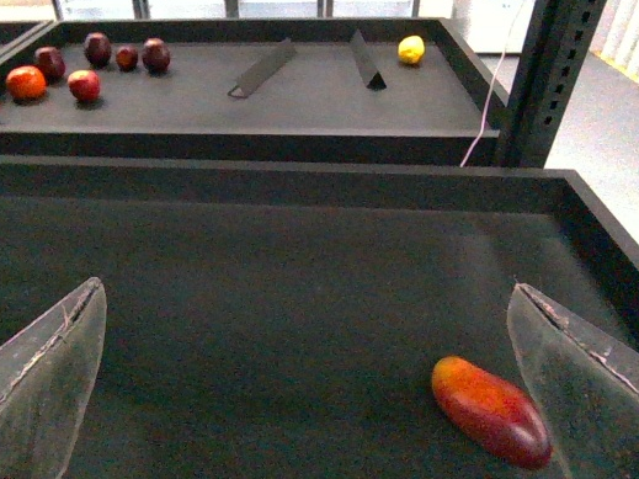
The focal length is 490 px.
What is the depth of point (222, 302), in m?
0.648
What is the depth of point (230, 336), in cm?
60.1
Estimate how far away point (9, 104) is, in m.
1.135
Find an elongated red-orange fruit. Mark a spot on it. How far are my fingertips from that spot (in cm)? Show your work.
Where the fingertips would meet: at (304, 299), depth: about 10.0 cm
Elongated red-orange fruit: at (485, 405), depth: about 47.3 cm
Ahead = object depth - fingertip depth = 47.3 - 10.0 = 37.3 cm
Right of the fingertips: about 20.6 cm
Down from the fingertips: about 18.8 cm
Total distance = sqrt(ahead^2 + right^2 + down^2) = sqrt(37.3^2 + 20.6^2 + 18.8^2) = 46.6 cm
